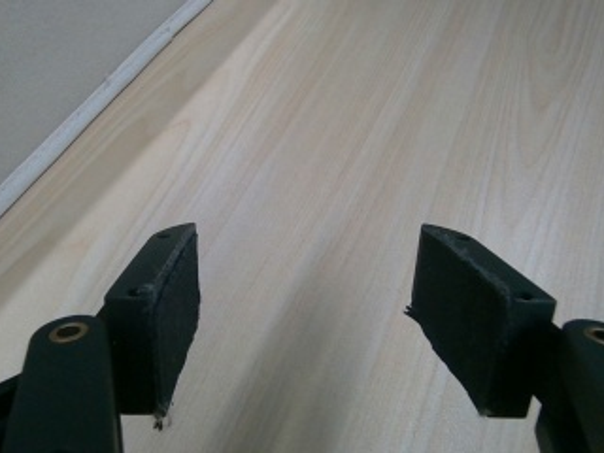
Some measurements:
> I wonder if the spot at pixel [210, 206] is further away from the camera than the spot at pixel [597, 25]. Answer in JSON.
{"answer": false}
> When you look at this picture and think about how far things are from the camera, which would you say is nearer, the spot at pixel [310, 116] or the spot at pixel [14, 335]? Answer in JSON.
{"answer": "spot at pixel [14, 335]"}
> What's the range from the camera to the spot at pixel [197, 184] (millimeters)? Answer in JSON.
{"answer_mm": 197}
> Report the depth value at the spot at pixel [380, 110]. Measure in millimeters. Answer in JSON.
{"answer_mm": 228}
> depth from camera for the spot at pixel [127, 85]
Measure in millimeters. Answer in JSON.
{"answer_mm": 222}
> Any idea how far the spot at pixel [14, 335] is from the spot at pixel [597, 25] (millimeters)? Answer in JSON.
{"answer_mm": 370}
